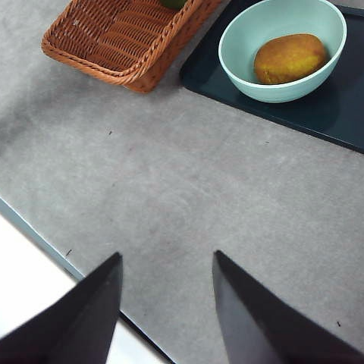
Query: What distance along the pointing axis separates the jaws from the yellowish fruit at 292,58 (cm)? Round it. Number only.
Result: 25
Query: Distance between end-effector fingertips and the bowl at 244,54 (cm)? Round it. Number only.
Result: 33
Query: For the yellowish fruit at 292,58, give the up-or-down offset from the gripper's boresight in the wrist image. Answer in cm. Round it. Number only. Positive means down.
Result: -6
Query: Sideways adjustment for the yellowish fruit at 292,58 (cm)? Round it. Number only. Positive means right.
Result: 12
